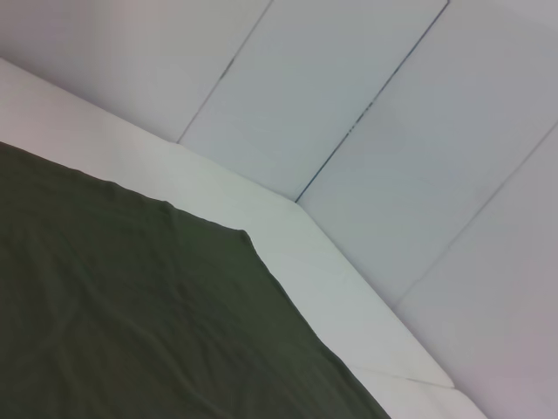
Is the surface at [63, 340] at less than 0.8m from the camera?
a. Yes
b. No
a
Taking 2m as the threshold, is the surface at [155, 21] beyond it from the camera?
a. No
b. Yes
a
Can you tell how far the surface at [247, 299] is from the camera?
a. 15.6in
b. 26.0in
b
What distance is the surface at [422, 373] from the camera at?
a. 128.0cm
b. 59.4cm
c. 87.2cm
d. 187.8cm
c
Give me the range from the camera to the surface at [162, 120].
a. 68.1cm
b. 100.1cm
b
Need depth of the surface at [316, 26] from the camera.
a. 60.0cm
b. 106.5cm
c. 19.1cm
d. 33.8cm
b
